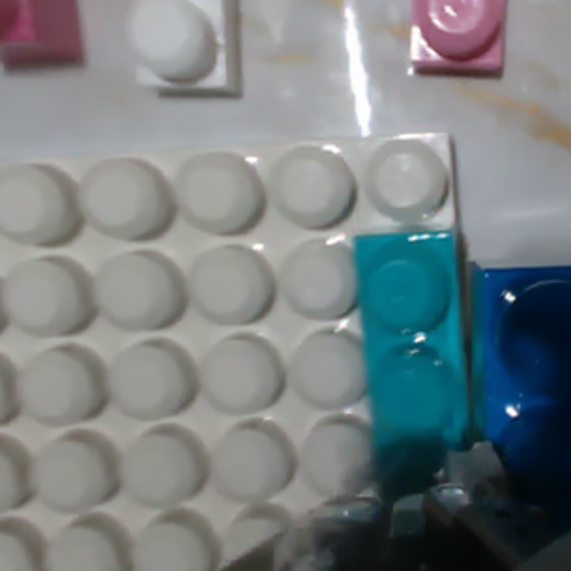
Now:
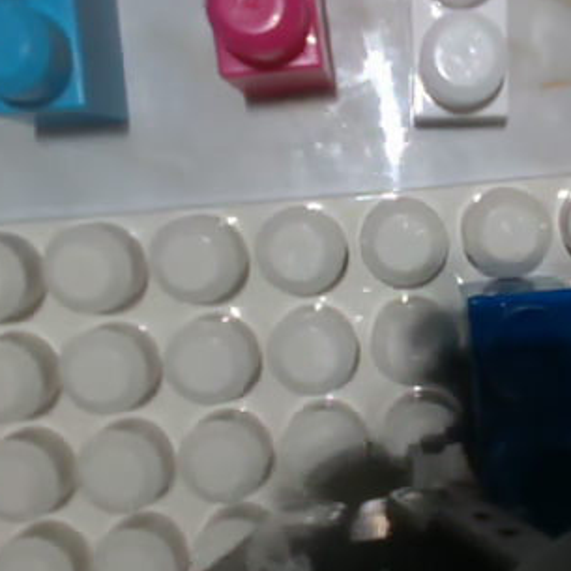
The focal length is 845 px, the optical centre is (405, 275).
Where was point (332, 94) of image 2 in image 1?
[81, 64]
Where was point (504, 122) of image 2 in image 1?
[239, 93]
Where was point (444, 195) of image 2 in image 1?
[172, 157]
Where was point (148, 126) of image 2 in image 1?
out of view
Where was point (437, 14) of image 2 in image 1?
out of view
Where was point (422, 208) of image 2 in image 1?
[128, 171]
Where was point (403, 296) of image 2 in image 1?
[126, 251]
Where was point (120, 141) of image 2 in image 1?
out of view
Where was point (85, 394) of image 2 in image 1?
out of view
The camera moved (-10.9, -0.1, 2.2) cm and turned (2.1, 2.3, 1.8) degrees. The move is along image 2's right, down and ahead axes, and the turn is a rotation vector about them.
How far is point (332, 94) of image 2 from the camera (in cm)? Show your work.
Same point in image 1: (81, 64)
Lens distortion: small
Without the rotation = (81, 64) rotated by (-2.1, -2.3, -1.8) degrees = (38, 104)
Parallax in x = 38 - 332 = -294 px
Pixels from centre = 38 - 405 = -367 px
Depth = (focal length × move right - pixels from centre × move ahead) / parallax = (845 × (-10.9) - (-367) × 2.2) / (-294) = (-9210.5 - (-807.4)) / (-294) = -8403.1 / (-294) = 28.6 cm
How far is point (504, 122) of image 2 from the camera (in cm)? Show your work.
Same point in image 1: (239, 93)
Lens distortion: small
Without the rotation = (239, 93) rotated by (-2.1, -2.3, -1.8) degrees = (200, 130)
Parallax in x = 200 - 504 = -304 px
Pixels from centre = 200 - 405 = -205 px
Depth = (focal length × move right - pixels from centre × move ahead) / parallax = (845 × (-10.9) - (-205) × 2.2) / (-304) = (-9210.5 - (-451)) / (-304) = -8759.5 / (-304) = 28.8 cm
